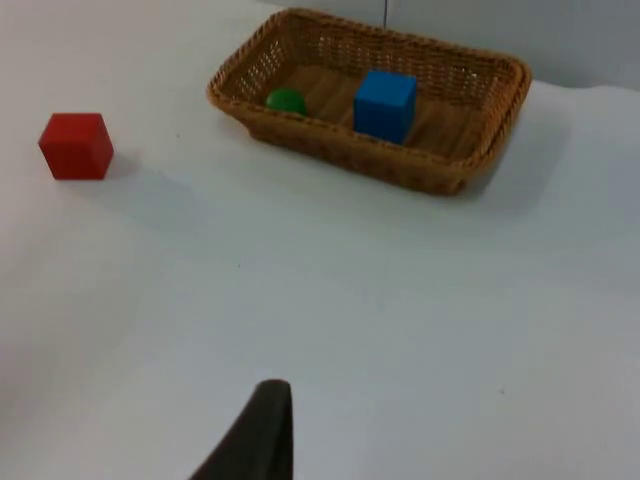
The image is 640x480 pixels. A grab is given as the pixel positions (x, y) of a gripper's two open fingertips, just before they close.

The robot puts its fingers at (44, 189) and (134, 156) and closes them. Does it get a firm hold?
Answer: No

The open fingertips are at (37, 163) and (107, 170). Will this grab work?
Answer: Yes

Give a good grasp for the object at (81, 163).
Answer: [[34, 167], [122, 138]]

